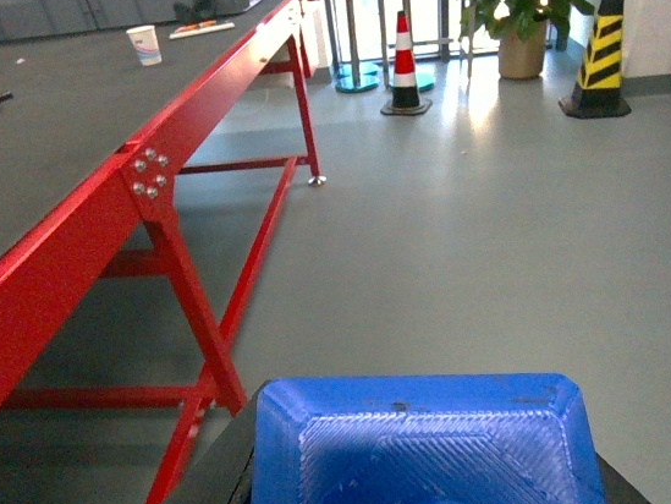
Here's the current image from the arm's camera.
- is the spot at pixel column 521, row 396 further away than 3 cm from cam
True or false?
- True.
- depth of the spot at pixel column 23, row 211
Answer in centimetres.
- 68.8 cm from the camera.
- please estimate depth for the spot at pixel column 546, row 431
Answer in centimetres.
- Somewhere near 6.1 cm.
- Where along the depth axis is the spot at pixel column 153, row 56, counting from the camera (centimetres)?
- 137.6 cm, roughly.
